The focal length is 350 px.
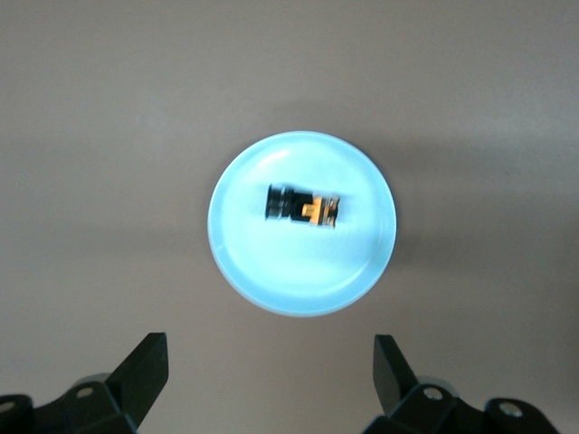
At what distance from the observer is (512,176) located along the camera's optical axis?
0.336 metres

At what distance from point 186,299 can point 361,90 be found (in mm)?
286

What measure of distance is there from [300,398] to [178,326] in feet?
0.539

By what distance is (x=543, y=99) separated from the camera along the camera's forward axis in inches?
12.56

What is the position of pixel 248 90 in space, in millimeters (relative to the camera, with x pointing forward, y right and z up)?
(337, -42, 125)

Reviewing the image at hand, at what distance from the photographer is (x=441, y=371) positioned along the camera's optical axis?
387 millimetres

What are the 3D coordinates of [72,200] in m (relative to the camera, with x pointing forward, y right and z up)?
(0.375, -0.237, 0.022)

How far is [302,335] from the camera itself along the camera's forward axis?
390 millimetres

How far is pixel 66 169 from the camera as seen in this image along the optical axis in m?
0.368

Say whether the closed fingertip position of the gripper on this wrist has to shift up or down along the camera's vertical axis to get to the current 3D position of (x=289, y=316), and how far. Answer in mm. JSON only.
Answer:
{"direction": "down", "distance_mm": 42}

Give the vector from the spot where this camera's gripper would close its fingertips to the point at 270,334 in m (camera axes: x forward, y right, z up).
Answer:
(0.228, -0.015, -0.065)

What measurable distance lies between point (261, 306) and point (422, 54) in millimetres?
291

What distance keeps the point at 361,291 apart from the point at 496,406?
0.262m

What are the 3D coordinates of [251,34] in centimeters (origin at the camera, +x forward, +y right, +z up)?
(32.6, -3.9, 17.4)

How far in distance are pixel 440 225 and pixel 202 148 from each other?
252 millimetres

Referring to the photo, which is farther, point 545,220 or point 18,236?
point 18,236

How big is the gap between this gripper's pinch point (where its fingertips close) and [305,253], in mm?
201

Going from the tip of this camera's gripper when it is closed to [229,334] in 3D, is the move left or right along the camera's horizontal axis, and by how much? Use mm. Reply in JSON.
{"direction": "left", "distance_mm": 61}

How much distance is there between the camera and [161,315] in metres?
0.398

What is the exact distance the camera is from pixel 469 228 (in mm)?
350

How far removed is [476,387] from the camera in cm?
38.8

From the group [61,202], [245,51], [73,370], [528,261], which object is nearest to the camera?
[245,51]

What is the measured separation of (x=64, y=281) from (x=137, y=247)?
0.102 m

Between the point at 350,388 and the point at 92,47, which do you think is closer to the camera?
the point at 92,47

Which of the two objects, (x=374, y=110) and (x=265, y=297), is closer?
(x=374, y=110)

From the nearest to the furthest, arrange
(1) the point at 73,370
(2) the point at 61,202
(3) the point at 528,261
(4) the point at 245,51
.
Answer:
(4) the point at 245,51, (3) the point at 528,261, (2) the point at 61,202, (1) the point at 73,370

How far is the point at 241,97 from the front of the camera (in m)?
0.339
